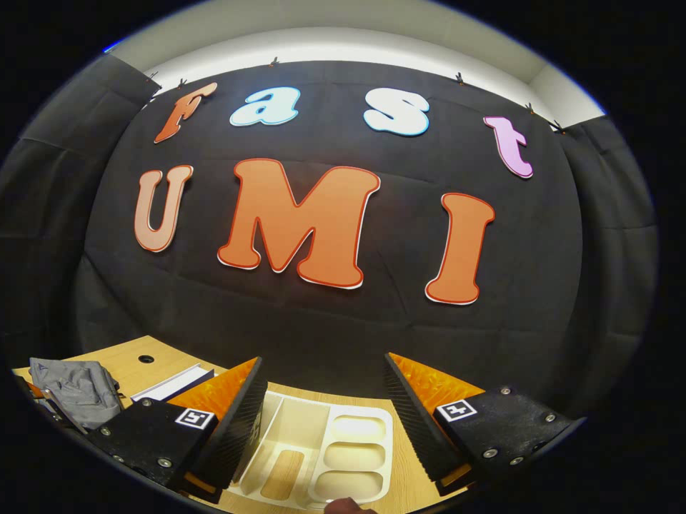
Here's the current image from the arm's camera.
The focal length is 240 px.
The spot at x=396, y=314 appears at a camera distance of 20 inches.
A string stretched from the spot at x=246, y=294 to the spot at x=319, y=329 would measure 8 inches.
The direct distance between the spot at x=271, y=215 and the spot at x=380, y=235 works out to 10 inches.
